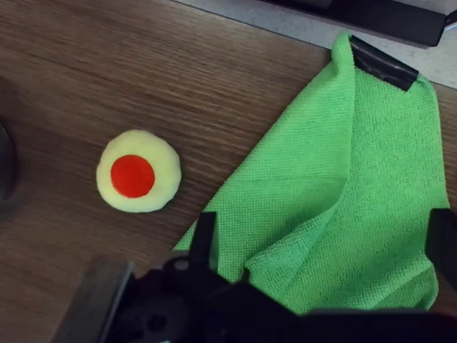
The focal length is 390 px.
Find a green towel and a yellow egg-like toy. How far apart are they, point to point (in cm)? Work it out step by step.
Green towel: pixel (323, 203), depth ≈ 26.9 cm
Yellow egg-like toy: pixel (138, 177), depth ≈ 25.0 cm
Offset in the image plane ≈ 12.4 cm
Depth offset = 26.9 − 25.0 = 1.9 cm
Distance = √(offset in the image plane² + depth offset²) = √(12.4² + 1.9²) = 12.5 cm
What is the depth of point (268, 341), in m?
0.08
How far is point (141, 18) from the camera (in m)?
0.27
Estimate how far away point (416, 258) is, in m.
0.26
